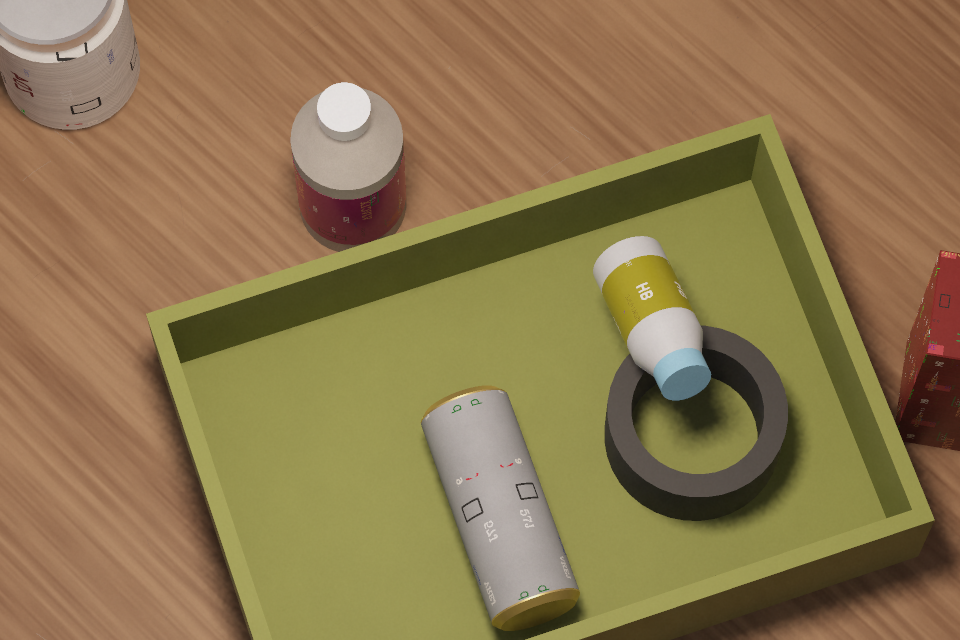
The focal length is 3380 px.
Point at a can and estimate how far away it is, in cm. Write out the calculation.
Pixel: (500, 508)
Opposite edges: (456, 392), (541, 623)
Size in pixels = √((541 − 456)² + (623 − 392)²) = 246 px
Real size ≈ 14.0 cm
Distance = focal length × real size ÷ size in pixels = 3380 × 14.0 ÷ 246 = 192.4 cm
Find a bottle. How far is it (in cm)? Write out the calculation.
Pixel: (349, 167)
Opposite edges: (294, 172), (403, 160)
Size in pixels = √((403 − 294)² + (172 − 160)²) = 110 px
Real size ≈ 6.3 cm
Distance = focal length × real size ÷ size in pixels = 3380 × 6.3 ÷ 110 = 193.6 cm
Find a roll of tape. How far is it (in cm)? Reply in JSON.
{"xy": [708, 488], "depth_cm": 191.5}
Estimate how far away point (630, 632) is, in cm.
188.7
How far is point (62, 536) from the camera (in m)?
1.96
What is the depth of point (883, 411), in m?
1.91
